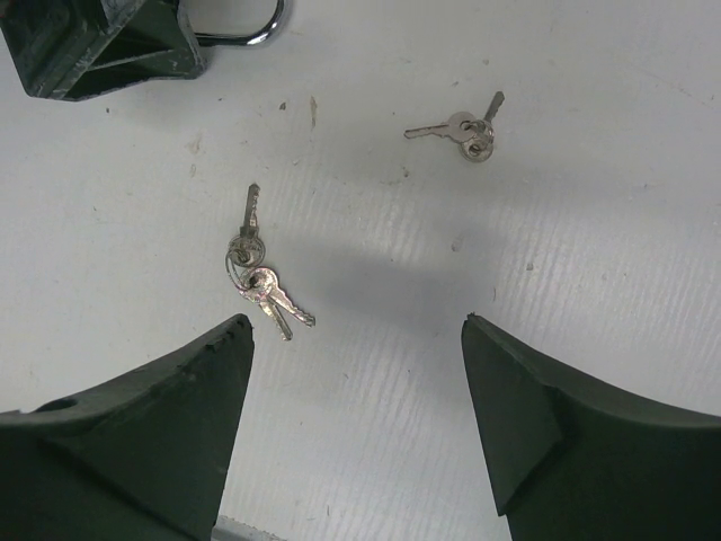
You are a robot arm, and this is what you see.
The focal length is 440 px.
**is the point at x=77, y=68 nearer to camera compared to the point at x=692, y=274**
yes

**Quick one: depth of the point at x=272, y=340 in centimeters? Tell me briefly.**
About 23.6 cm.

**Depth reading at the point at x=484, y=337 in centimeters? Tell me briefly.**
12.5 cm.

